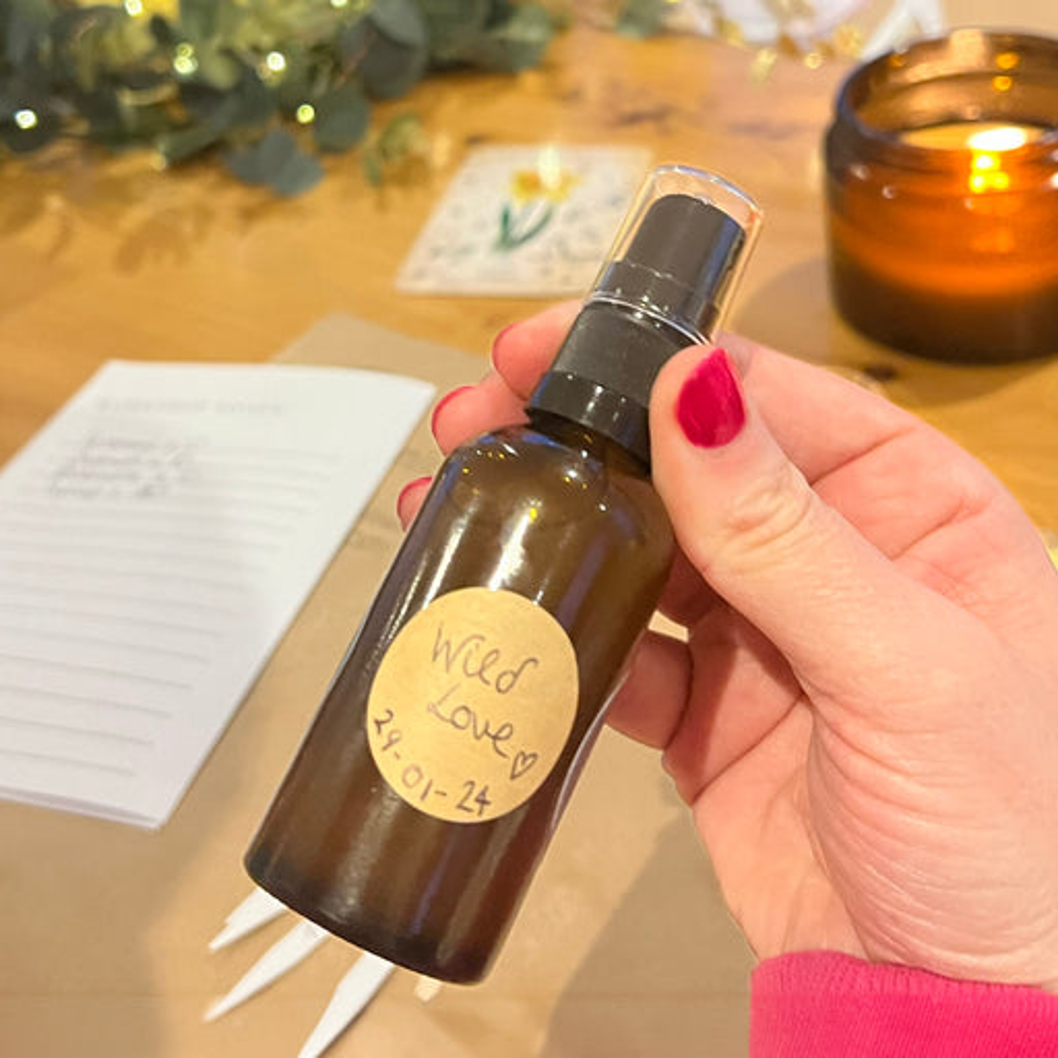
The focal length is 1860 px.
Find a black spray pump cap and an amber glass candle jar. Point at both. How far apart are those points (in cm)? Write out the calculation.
Black spray pump cap: at (651, 300), depth: about 30.6 cm
Amber glass candle jar: at (980, 195), depth: about 43.2 cm
Offset across the image: about 9.0 cm
Depth offset = 43.2 - 30.6 = 12.6 cm
Total distance = sqrt(offset across the image^2 + depth offset^2) = sqrt(9.0^2 + 12.6^2) = 15.5 cm
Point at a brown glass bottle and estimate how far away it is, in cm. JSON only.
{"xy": [519, 596], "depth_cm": 29.1}
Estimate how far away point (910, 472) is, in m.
0.359
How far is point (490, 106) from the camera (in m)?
0.614
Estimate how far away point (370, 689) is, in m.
0.299
